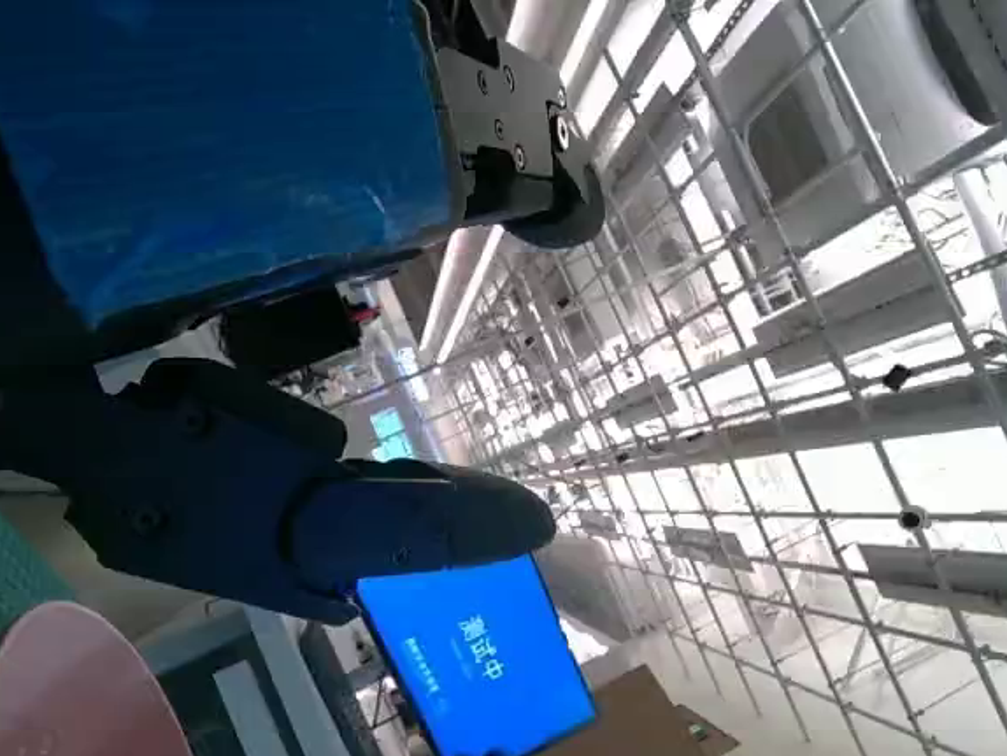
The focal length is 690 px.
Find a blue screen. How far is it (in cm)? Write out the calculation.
Pixel: (478, 674)
Edges: (400, 687), (559, 616)
Size in the image = √((559 - 400)² + (687 - 616)²) = 174 px
Physical size ≈ 30.1 cm
Distance from the camera = focal length × physical size / size in the image = 690 × 30.1 / 174 = 119.4 cm
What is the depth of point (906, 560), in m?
3.567
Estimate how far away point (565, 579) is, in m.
6.358
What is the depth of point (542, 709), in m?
1.206
